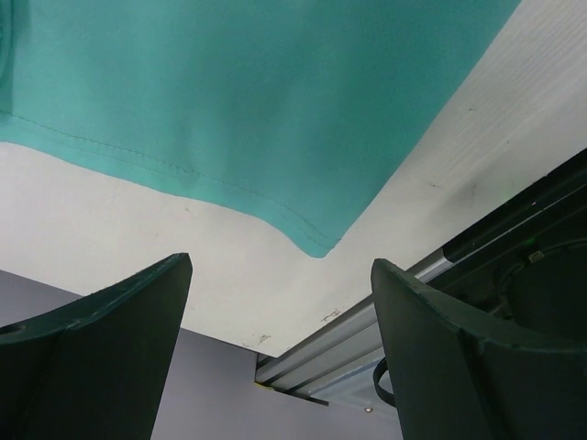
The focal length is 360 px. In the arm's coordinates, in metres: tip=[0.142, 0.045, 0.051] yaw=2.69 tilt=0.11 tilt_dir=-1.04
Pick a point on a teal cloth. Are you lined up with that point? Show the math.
Teal cloth: pixel (276, 110)
Spot straight below the gripper: (290, 196)
Gap right in the picture: about -0.005 m
Gap up in the picture: about 0.047 m
Picture right, in the arm's axes = (cos(yaw), sin(yaw)) = (cos(2.69), sin(2.69)) = (-0.900, 0.436)
Picture up, in the arm's axes = (-sin(yaw), cos(yaw)) = (-0.436, -0.900)
Move = gap right * picture right + gap up * picture up = -0.005 * (-0.900, 0.436) + 0.047 * (-0.436, -0.900) = (-0.016, -0.044) m
Target = tip + move = (0.142, 0.045) + (-0.016, -0.044) = (0.126, 0.001) m
Length of the move = sqrt((-0.016)^2 + (-0.044)^2) = 0.047 m
Lined up (within 0.02 m)? 0.047 >= 0.02, so no
